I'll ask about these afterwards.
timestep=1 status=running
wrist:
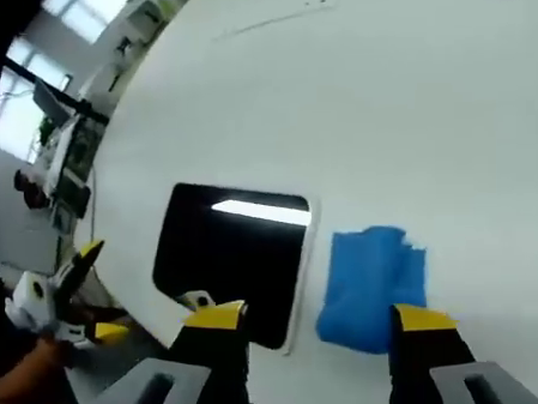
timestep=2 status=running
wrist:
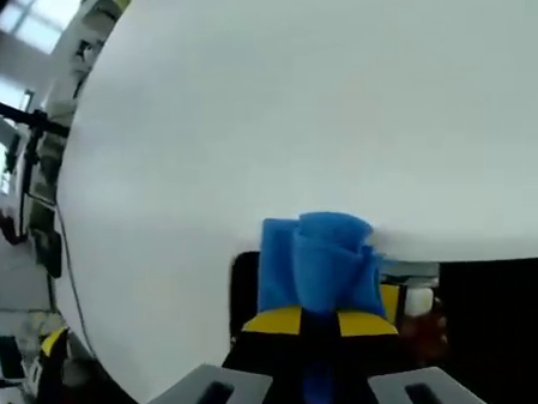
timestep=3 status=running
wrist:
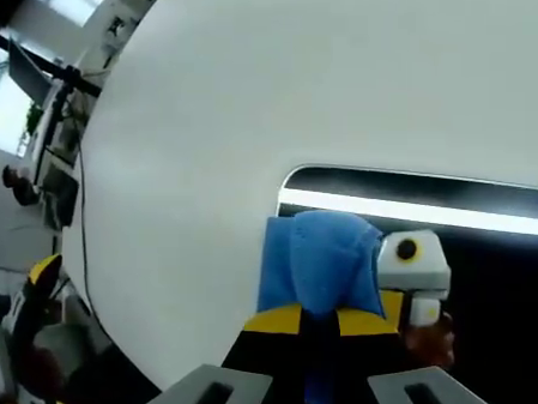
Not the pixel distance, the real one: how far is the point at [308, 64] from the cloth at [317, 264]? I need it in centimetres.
15.1 cm or so.
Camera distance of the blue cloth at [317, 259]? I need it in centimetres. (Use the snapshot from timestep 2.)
Depth: 10.0 cm.
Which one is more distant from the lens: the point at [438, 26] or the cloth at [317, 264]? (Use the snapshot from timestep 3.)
I think the point at [438, 26].
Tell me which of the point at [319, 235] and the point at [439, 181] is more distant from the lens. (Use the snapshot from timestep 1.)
The point at [319, 235] is farther.
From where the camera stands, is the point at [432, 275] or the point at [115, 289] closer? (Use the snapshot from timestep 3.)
The nearer one is the point at [432, 275].
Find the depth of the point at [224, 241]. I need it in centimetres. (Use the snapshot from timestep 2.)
It's about 17.3 cm away.
